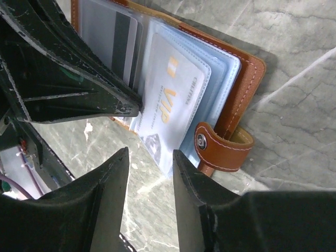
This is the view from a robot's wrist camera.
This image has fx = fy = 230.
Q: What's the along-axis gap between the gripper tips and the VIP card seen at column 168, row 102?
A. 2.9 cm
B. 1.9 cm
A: A. 2.9 cm
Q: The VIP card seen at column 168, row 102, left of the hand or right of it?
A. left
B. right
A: B. right
